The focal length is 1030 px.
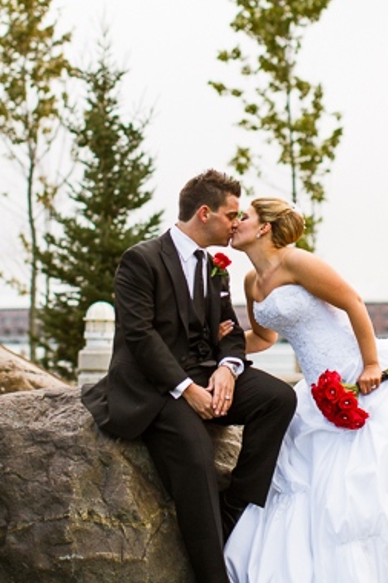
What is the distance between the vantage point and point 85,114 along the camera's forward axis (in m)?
19.0

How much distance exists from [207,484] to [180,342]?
2.63 ft

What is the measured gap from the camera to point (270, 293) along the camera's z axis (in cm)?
608

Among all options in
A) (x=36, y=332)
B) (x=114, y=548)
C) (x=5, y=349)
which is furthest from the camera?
(x=36, y=332)

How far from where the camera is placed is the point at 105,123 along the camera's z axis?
19.1m

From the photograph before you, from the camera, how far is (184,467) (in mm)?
5391

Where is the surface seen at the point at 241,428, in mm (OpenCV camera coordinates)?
(301, 858, 6540)

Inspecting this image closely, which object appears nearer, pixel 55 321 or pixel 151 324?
pixel 151 324

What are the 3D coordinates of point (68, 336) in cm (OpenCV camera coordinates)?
(-230, 82, 1917)

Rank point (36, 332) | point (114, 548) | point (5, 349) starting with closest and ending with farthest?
1. point (114, 548)
2. point (5, 349)
3. point (36, 332)

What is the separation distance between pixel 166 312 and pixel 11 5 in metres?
13.7

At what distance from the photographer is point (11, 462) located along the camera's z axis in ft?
18.1

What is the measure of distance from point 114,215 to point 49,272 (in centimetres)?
159

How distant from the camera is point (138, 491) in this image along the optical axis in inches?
215

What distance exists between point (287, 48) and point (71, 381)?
743 centimetres

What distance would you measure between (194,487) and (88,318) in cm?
865

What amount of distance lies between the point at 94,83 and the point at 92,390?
47.5ft

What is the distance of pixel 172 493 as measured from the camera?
5.46 meters

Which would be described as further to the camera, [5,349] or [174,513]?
[5,349]

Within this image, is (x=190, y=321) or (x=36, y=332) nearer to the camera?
(x=190, y=321)

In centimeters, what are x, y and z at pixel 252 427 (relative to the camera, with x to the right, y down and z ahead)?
(33, 75, 580)

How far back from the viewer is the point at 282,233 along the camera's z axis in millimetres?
6051

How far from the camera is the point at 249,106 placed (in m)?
19.3
